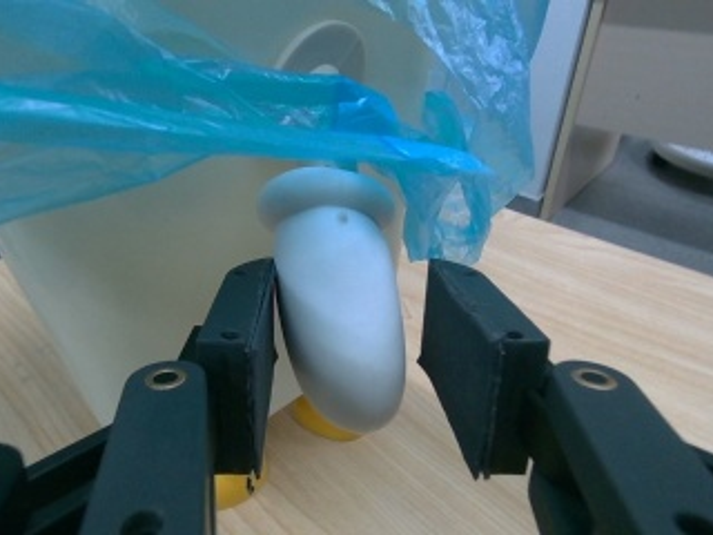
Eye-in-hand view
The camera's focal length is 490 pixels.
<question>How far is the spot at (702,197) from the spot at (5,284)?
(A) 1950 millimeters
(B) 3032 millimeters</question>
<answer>A</answer>
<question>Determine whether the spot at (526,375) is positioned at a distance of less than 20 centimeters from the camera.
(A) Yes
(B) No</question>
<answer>A</answer>
